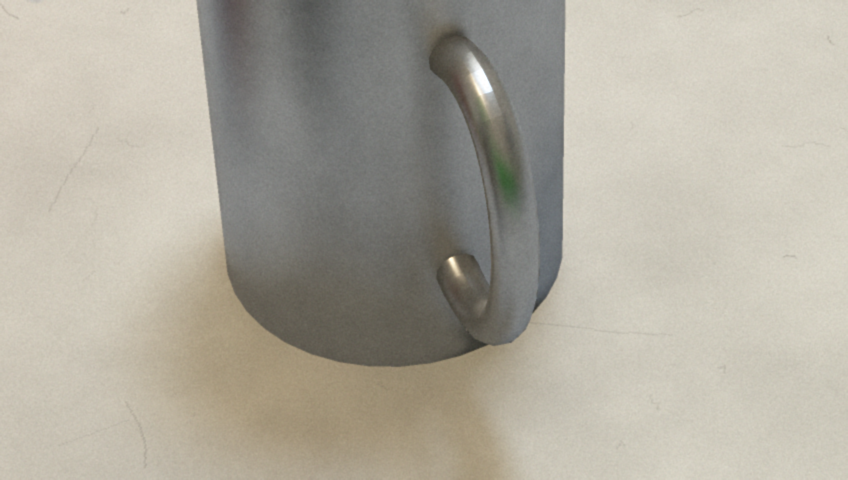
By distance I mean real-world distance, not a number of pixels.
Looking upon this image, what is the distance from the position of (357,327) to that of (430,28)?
0.282 feet

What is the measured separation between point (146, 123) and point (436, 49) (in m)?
0.147

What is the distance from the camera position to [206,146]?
0.628m

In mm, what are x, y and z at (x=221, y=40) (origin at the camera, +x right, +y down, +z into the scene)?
(-43, -42, 528)

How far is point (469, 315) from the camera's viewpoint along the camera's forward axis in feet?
1.771

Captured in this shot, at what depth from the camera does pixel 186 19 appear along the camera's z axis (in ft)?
2.186

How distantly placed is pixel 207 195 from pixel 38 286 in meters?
0.049

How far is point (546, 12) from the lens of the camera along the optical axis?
528 millimetres

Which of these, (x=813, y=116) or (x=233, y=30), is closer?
(x=233, y=30)

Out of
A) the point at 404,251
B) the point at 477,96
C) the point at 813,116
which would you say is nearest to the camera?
the point at 477,96

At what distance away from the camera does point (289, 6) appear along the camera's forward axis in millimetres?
505

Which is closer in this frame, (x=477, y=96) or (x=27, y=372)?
(x=477, y=96)

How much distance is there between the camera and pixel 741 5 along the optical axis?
0.664m

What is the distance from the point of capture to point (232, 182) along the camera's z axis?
0.558m

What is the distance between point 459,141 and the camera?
0.529m

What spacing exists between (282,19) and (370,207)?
5.1cm

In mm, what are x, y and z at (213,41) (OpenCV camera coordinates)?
(-45, -42, 533)
